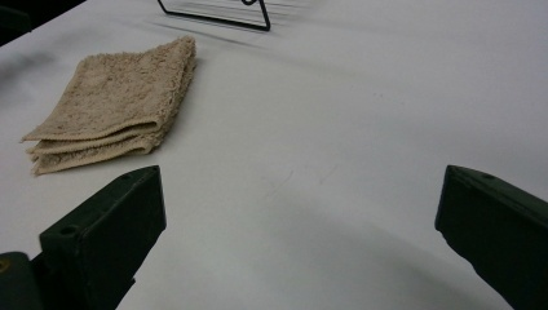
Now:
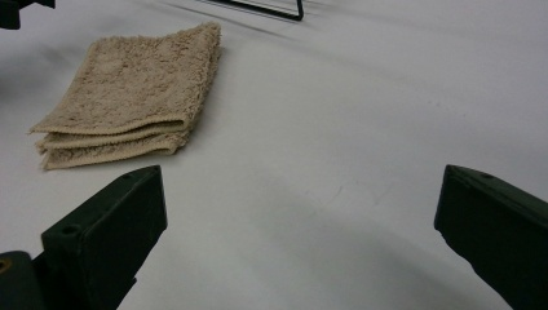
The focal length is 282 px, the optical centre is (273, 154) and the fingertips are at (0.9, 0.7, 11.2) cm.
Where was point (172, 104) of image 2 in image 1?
[147, 109]
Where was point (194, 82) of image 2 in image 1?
[167, 88]
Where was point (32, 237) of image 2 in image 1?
[28, 238]
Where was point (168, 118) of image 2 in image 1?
[143, 120]
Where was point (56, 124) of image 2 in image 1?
[45, 133]
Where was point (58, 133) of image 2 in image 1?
[48, 141]
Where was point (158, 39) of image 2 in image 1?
[140, 54]
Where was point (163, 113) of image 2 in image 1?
[139, 116]
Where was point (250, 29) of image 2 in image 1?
[223, 40]
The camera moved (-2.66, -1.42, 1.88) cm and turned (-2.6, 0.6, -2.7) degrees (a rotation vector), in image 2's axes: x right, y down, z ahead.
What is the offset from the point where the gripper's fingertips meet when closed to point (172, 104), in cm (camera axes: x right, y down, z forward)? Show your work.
Match in image 1: (147, 109)
Lens distortion: small
With the camera's turn undone = (147, 109) rotated by (2.6, -0.6, 2.7) degrees = (145, 89)
Parallax in x = 145 - 172 = -27 px
Pixels from centre = 145 - 273 = -128 px
Depth = (focal length · move right - pixels from centre · move ahead) / parallax = (282 · (-2.66) - (-128) · 1.88) / (-27) = (-750.12 - (-240.64)) / (-27) = -509.48 / (-27) = 18.9 cm
Right of the camera = (x - centre x) · depth / focal length = (172 - 273) · 18.9 / 282 = -6.8 cm
Down from the camera = (y - centre y) · depth / focal length = (104 - 154) · 18.9 / 282 = -3.4 cm
Offset = (right, down, depth) - fingertips = (-6.8, -3.4, 18.9) - (0.9, 0.7, 11.2) = (-7.7, -4.1, 7.7) cm
Would closing now pinch that exact spot? no
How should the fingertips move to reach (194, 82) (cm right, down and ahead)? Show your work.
Match in image 1: (167, 88)
Lens distortion: small
With the camera's turn undone = (167, 88) rotated by (2.6, -0.6, 2.7) degrees = (166, 69)
Parallax in x = 166 - 194 = -28 px
Pixels from centre = 166 - 273 = -107 px
Depth = (focal length · move right - pixels from centre · move ahead) / parallax = (282 · (-2.66) - (-107) · 1.88) / (-28) = (-750.12 - (-201.16)) / (-28) = -548.96 / (-28) = 19.6 cm
Right of the camera = (x - centre x) · depth / focal length = (194 - 273) · 19.6 / 282 = -5.5 cm
Down from the camera = (y - centre y) · depth / focal length = (82 - 154) · 19.6 / 282 = -5.0 cm
Offset = (right, down, depth) - fingertips = (-5.5, -5.0, 19.6) - (0.9, 0.7, 11.2) = (-6.4, -5.7, 8.4) cm
Would closing now pinch that exact spot? no
